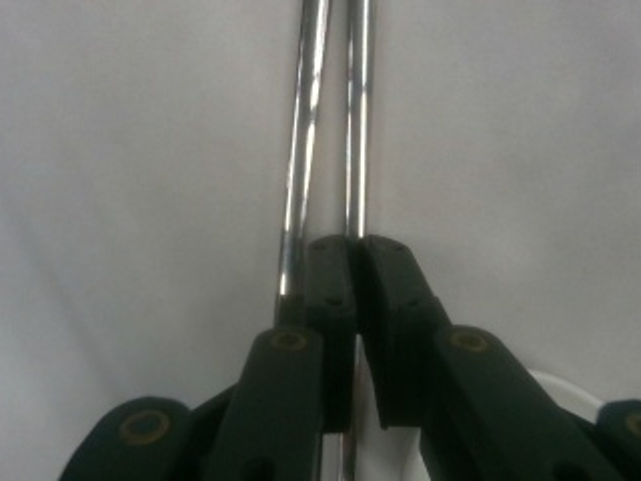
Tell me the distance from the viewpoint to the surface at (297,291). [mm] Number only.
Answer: 107
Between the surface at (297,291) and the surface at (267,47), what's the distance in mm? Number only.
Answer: 59
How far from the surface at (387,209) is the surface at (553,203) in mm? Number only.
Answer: 41
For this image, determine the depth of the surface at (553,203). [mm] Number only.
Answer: 108
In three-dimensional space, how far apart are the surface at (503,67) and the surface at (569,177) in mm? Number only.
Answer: 31
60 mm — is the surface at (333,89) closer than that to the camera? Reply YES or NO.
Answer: NO.
